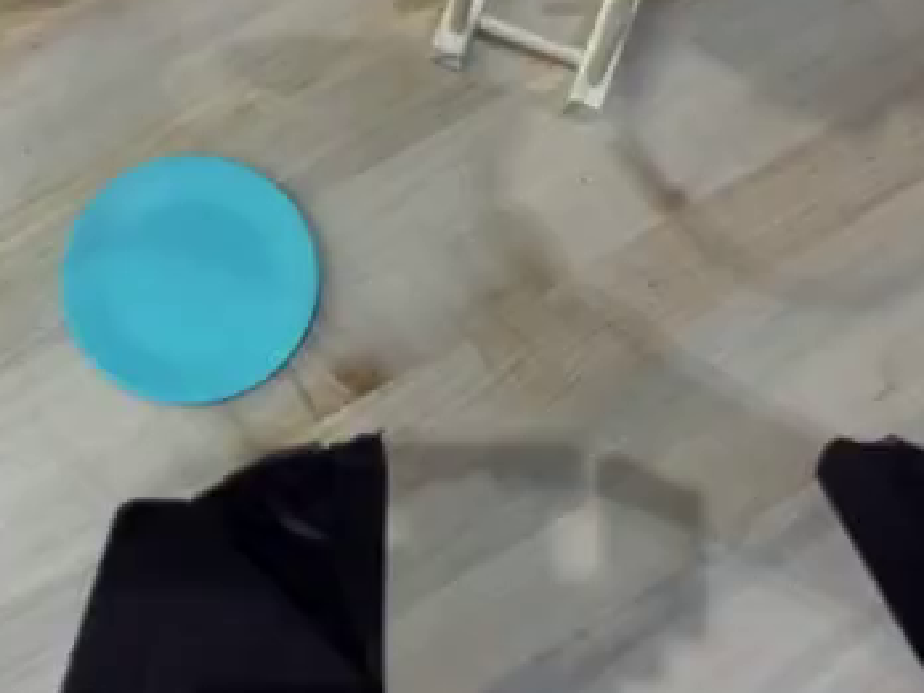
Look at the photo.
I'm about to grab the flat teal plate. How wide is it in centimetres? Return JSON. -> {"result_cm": 11.7}
